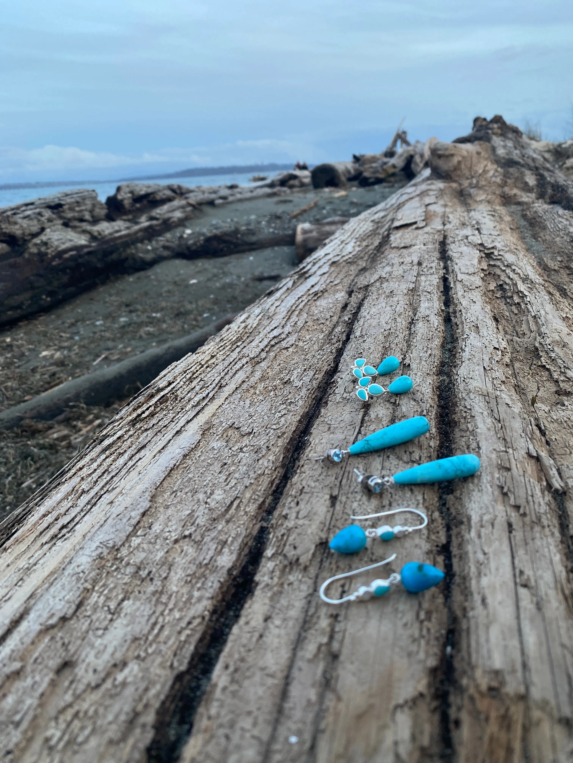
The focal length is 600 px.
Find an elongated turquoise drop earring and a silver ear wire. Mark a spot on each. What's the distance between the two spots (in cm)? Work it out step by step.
Elongated turquoise drop earring: pixel (424, 472), depth ≈ 21.7 cm
Silver ear wire: pixel (387, 529), depth ≈ 19.9 cm
Gap in the image plane ≈ 2.3 cm
Depth gap = 21.7 - 19.9 = 1.8 cm
Straight-line distance = √(gap in the image plane² + depth gap²) = √(2.3² + 1.8²) = 2.9 cm
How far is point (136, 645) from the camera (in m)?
0.180
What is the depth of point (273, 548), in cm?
20.4
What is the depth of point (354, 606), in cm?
18.3
